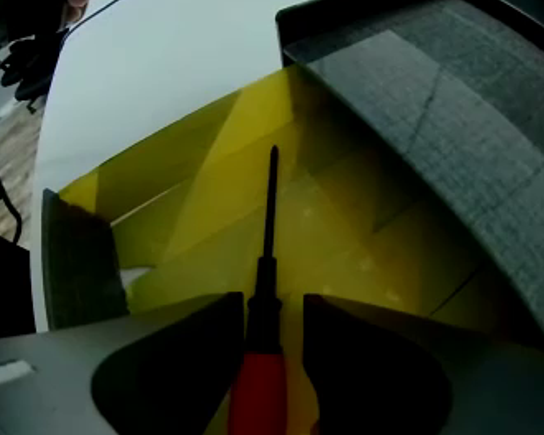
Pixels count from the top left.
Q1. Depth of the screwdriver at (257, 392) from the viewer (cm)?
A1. 9.4

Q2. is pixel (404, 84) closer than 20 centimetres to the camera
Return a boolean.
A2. true

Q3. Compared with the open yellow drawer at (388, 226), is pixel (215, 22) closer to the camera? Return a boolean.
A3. false

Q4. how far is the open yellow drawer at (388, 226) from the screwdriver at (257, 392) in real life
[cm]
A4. 10.0

